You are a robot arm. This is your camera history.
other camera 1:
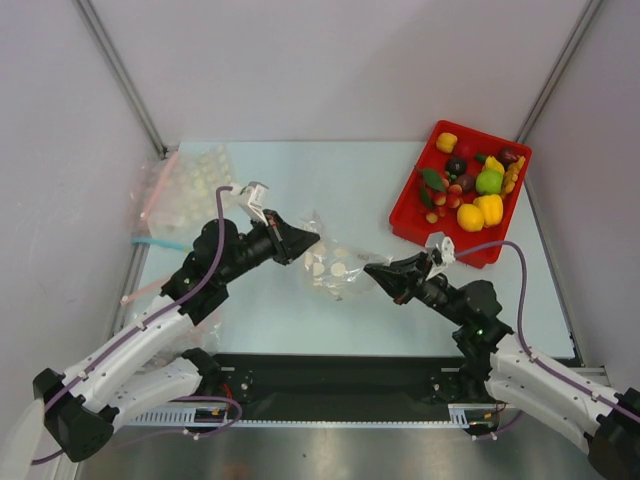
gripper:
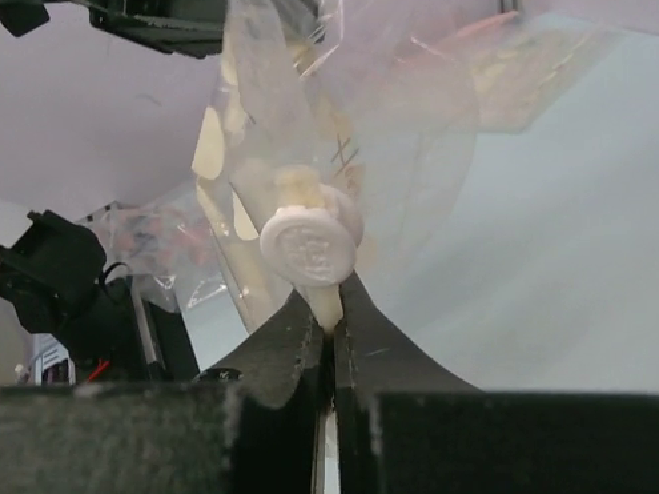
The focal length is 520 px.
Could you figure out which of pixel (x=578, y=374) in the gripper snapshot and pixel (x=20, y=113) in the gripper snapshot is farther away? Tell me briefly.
Pixel (x=20, y=113) in the gripper snapshot.
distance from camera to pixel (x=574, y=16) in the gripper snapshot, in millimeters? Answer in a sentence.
Its depth is about 730 millimetres.
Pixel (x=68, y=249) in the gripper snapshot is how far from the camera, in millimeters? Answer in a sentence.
Its depth is about 453 millimetres.
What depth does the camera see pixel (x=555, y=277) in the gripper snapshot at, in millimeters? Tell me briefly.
Estimated at 449 millimetres.
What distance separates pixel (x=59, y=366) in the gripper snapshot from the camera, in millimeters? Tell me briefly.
Maybe 498 millimetres.
